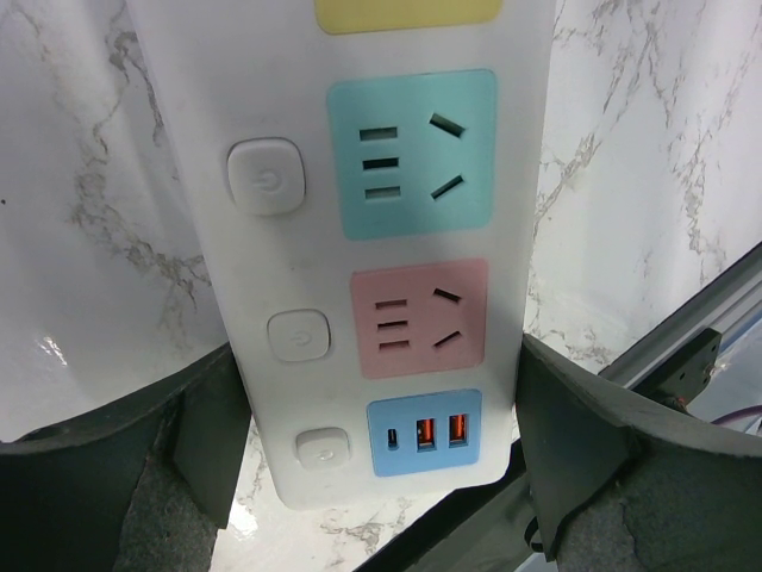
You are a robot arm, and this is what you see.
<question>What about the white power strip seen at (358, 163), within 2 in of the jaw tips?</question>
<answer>No</answer>
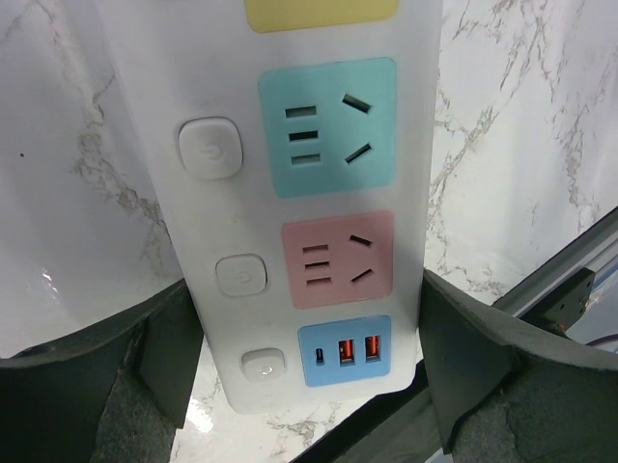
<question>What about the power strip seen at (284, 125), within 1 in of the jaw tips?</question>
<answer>No</answer>
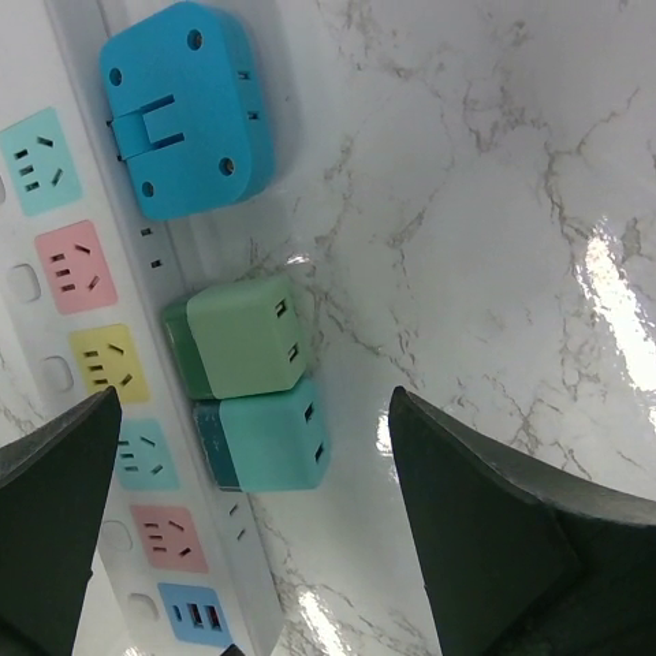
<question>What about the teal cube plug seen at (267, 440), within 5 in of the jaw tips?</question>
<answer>Yes</answer>
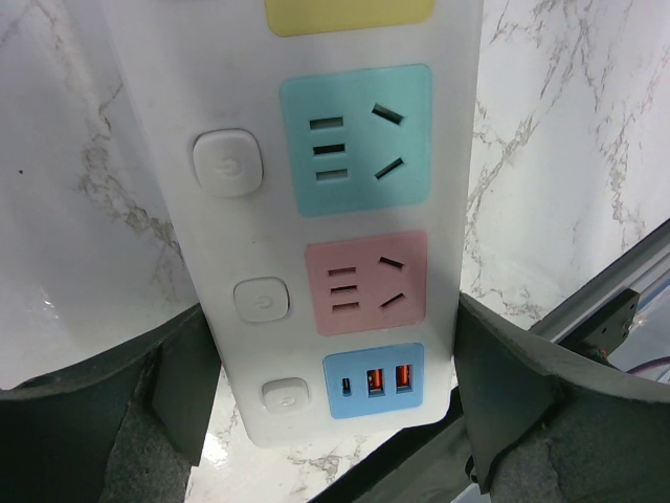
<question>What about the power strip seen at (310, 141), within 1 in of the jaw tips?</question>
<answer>No</answer>
